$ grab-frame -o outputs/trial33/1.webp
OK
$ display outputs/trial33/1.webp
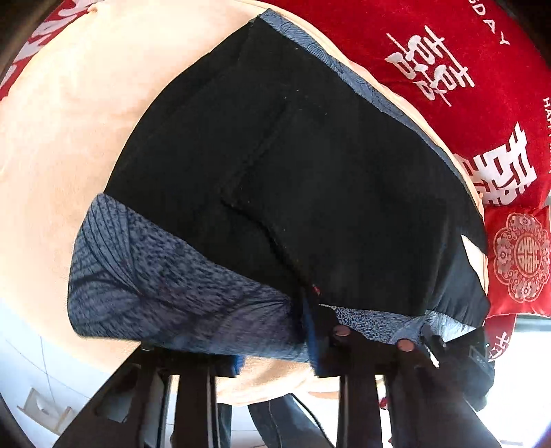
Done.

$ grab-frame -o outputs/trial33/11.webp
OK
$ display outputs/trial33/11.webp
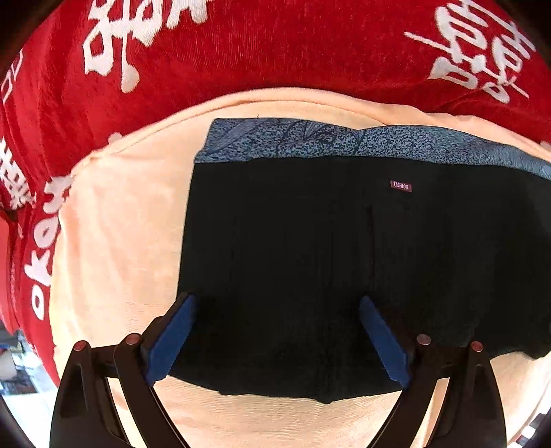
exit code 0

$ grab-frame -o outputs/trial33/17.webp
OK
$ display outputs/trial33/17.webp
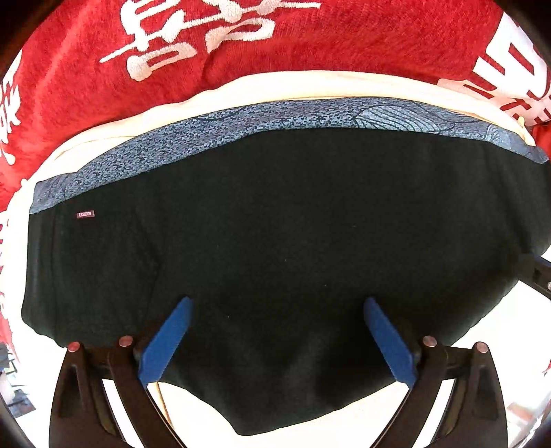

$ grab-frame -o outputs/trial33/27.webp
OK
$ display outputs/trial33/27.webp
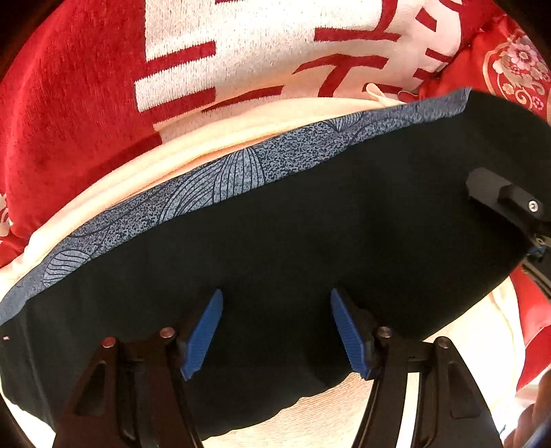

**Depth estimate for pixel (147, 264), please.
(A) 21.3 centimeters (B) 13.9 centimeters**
B

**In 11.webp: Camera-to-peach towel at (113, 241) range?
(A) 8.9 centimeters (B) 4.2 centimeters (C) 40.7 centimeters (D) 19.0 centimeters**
D

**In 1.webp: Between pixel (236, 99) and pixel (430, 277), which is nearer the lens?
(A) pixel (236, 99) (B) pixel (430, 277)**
A

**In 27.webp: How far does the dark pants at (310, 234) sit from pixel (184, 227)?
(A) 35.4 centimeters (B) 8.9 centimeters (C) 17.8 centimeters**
B

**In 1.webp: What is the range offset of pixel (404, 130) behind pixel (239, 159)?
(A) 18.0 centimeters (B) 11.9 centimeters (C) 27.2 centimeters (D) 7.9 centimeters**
B

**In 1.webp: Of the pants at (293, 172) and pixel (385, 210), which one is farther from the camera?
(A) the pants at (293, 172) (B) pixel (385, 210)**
B

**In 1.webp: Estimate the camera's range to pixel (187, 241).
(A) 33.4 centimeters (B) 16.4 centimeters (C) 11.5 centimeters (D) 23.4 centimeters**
C

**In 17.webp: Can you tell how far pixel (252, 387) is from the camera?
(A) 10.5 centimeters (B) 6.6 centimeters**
A

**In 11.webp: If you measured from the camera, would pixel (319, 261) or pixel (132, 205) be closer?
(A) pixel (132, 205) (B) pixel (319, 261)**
B

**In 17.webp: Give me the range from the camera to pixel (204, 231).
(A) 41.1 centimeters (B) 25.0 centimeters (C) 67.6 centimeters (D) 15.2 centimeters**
D

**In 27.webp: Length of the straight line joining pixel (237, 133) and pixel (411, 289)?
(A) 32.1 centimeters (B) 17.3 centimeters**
B

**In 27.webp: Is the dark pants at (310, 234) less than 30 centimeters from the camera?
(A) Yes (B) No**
A

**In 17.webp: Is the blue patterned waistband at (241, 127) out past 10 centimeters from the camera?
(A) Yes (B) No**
A

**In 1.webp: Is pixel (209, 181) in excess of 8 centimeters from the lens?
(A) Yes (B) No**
A

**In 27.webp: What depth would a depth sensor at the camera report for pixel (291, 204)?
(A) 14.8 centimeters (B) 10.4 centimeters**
A

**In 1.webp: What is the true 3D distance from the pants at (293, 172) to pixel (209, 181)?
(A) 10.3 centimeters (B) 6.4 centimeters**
B

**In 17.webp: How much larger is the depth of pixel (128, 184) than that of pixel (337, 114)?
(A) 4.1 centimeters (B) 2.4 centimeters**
B

